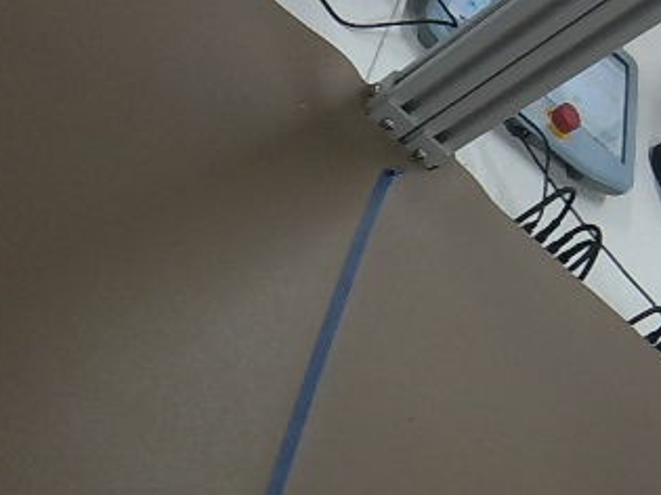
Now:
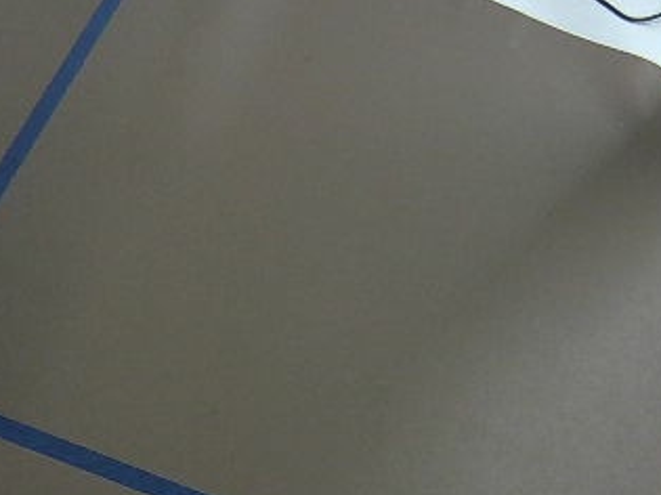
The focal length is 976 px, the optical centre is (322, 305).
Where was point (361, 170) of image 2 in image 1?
[22, 63]
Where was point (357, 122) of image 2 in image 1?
[31, 11]
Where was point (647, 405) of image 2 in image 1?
[259, 382]
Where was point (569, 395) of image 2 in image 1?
[185, 354]
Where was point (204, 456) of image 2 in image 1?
out of view
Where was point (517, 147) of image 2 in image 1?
[197, 94]
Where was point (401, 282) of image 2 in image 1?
[35, 192]
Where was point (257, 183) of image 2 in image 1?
out of view
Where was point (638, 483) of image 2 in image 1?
[232, 456]
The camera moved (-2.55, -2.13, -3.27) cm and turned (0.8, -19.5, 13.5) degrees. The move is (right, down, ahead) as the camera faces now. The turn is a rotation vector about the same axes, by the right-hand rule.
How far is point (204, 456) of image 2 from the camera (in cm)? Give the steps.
Same point in image 1: out of view, so can't triangulate
Estimated depth: about 46.0 cm
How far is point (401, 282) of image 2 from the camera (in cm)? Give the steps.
Same point in image 1: (35, 192)
Lens distortion: small
Corrected for the turn = (35, 192) rotated by (-0.8, 19.5, -13.5) degrees = (356, 239)
Disparity in x = 356 - 401 = -45 px
Pixels from centre = 356 - 322 = 34 px
Depth = (focal length * move right - pixels from centre * move ahead) / disparity = (976 * (-2.55) - 34 * (-3.27)) / (-45) = (-2488.8 - (-111.18)) / (-45) = -2377.62 / (-45) = 52.8 cm
